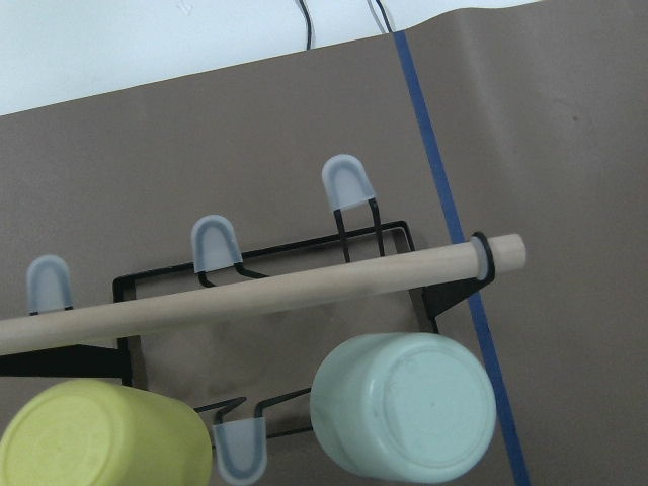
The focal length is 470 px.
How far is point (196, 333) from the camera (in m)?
0.36
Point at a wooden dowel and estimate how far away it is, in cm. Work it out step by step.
Pixel: (456, 262)
Opposite edges: (235, 283), (241, 317)
Apparent span = √((241 - 235)² + (317 - 283)²) = 35 px
True span ≈ 1.3 cm
Distance = focal length × true span / apparent span = 470 × 1.3 / 35 = 17.5 cm
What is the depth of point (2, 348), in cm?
18.9
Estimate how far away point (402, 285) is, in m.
0.18
